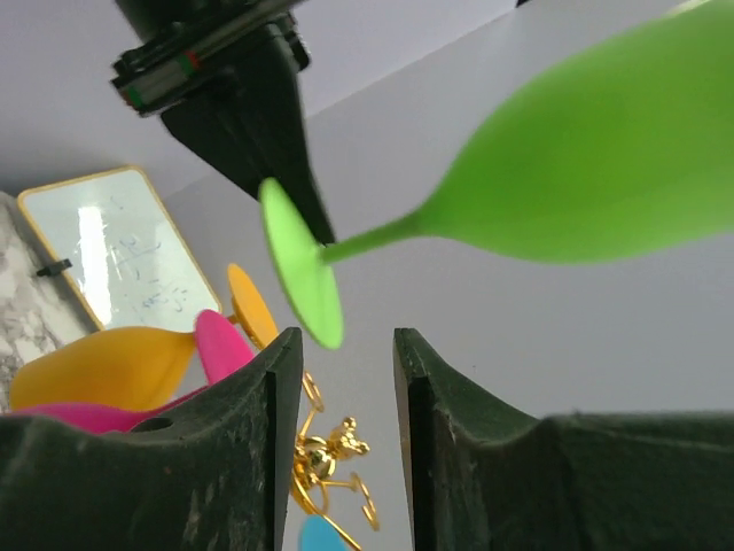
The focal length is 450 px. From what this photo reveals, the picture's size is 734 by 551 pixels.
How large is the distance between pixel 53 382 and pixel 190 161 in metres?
0.61

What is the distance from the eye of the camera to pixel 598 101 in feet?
0.45

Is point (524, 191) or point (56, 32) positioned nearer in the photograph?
point (524, 191)

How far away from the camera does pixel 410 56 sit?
868 millimetres

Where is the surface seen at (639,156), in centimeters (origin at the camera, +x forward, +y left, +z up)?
(13.3, -8.1, 3.6)

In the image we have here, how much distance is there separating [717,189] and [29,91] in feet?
2.35

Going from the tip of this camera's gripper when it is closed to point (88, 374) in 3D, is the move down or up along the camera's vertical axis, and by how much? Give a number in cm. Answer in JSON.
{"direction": "down", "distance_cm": 4.7}

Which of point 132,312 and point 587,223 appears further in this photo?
point 132,312

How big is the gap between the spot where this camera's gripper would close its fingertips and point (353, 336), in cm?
65.0

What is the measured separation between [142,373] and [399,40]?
740mm

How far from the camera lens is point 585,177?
141 millimetres

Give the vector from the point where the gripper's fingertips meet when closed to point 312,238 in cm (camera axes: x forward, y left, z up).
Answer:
(4.1, 1.7, 3.5)

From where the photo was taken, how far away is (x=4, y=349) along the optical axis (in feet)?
1.62

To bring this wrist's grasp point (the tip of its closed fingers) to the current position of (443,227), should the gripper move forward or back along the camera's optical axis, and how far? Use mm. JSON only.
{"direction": "forward", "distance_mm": 20}

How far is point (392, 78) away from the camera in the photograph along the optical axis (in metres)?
0.88

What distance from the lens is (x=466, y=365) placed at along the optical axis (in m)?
0.76

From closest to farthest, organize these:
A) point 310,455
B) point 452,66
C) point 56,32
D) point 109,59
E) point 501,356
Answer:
point 310,455, point 56,32, point 109,59, point 501,356, point 452,66

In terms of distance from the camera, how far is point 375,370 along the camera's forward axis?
776 mm

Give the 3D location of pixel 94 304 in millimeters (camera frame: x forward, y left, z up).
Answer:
(644, 395, -39)

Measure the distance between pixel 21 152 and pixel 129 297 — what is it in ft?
0.82

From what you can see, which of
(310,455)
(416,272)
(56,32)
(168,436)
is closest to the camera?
(168,436)

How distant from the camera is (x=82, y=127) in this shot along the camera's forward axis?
0.65m

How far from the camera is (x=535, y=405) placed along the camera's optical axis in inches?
28.75

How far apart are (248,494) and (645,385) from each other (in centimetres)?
79.8

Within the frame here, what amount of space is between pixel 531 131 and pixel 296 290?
0.309 feet

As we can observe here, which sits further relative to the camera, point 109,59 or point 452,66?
point 452,66

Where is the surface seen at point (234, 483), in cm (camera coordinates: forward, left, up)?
(6.9, 2.1, -3.2)
